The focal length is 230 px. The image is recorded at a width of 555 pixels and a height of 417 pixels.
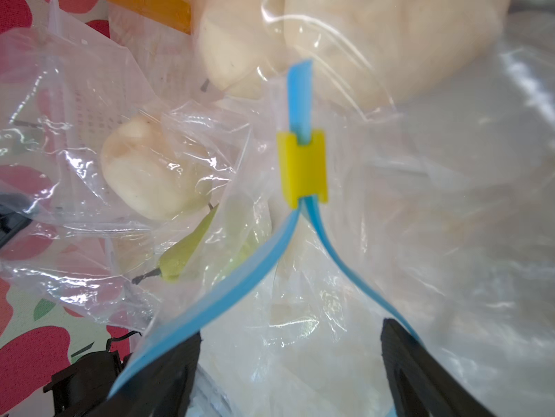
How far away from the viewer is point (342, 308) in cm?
17.2

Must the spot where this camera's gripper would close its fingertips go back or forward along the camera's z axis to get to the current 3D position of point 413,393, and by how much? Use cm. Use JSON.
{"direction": "back", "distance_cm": 1.8}

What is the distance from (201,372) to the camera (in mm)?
362

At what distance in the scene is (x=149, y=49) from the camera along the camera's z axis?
382 mm

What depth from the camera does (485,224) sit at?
10.8cm

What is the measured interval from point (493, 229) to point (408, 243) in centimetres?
3.9

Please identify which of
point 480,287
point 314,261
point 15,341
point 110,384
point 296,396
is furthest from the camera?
point 15,341

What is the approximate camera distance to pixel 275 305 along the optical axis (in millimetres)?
224

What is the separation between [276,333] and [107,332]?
656 millimetres

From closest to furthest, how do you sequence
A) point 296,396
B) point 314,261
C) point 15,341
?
point 314,261
point 296,396
point 15,341

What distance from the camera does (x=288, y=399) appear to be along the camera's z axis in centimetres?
22.5

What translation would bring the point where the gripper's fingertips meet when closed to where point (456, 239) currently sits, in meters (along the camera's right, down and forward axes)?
(0.088, -0.033, 0.021)

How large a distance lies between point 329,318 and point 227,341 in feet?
0.558

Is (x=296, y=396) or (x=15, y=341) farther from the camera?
(x=15, y=341)

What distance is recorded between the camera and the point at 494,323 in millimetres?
111

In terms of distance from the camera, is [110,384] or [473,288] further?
[110,384]

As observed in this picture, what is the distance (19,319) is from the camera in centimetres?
53.9

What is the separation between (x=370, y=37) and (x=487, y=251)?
0.352 ft

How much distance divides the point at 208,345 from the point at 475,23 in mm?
386

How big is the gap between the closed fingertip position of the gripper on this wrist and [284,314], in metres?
0.127

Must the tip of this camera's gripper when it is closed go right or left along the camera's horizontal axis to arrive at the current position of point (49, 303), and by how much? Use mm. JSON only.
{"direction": "left", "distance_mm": 528}

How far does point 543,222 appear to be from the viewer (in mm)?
94

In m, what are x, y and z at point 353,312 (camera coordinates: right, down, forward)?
(0.055, 0.069, 0.165)

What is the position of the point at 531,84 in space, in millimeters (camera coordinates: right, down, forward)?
(106, -48, 91)

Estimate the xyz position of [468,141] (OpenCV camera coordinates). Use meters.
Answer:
(0.093, -0.030, 0.107)

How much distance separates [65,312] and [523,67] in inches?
33.05

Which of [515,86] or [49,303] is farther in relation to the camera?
[49,303]
